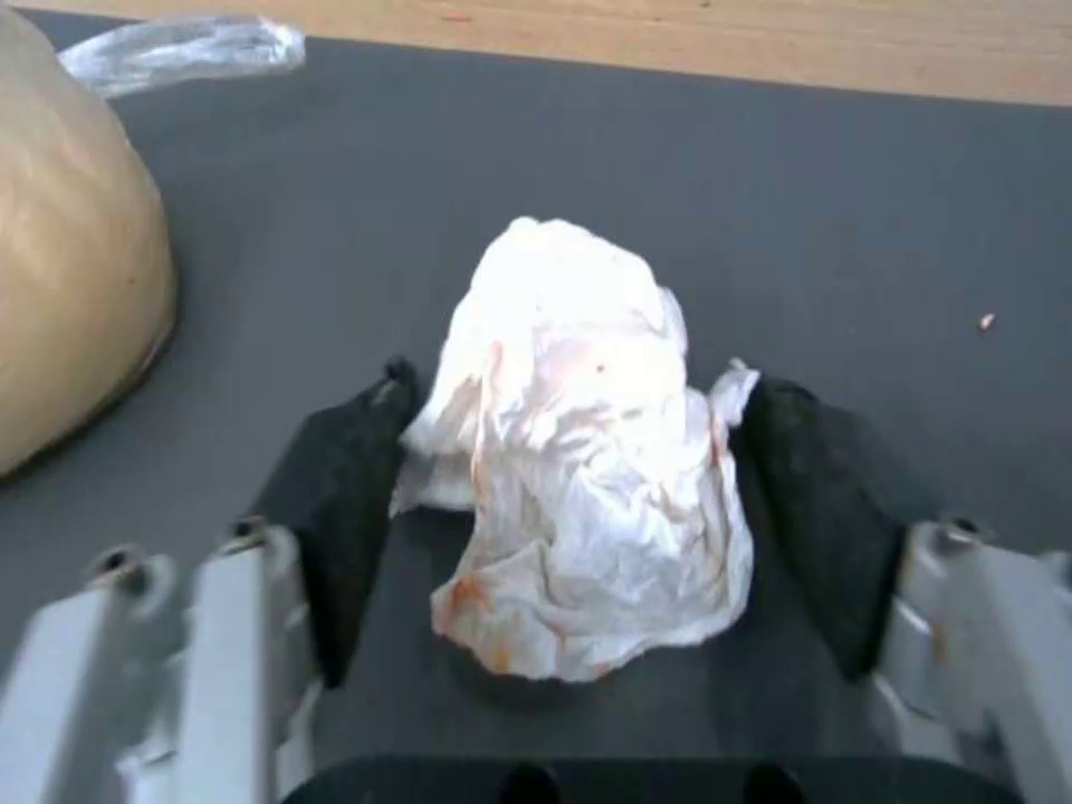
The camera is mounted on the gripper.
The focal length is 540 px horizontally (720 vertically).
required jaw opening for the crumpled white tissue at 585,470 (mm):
58
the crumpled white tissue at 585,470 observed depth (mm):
87
